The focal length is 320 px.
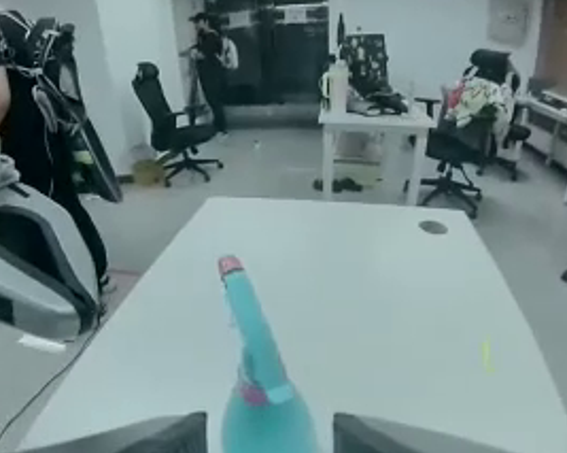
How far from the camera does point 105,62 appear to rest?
8.449ft

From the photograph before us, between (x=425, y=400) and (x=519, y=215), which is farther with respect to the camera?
(x=519, y=215)

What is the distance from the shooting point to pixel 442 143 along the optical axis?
7.474ft

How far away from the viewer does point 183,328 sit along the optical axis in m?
0.406

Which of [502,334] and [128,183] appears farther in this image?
[128,183]

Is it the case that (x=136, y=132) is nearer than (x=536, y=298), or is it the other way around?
(x=536, y=298)

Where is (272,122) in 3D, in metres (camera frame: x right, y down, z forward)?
(-0.161, -1.656, 5.025)

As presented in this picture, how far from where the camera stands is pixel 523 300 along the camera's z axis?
1.480 m

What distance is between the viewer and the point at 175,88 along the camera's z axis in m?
3.799

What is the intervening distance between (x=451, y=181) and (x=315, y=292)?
2.440 m

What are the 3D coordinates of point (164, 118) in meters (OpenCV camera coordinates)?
(-1.088, -1.020, 2.822)

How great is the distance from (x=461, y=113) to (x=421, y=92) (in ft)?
8.937

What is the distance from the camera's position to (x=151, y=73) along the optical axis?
9.062 feet

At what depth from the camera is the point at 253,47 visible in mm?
4518

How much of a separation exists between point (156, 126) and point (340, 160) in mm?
1728

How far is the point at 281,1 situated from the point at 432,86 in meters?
2.446

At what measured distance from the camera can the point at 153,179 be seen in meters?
3.085

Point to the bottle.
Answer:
(268, 428)
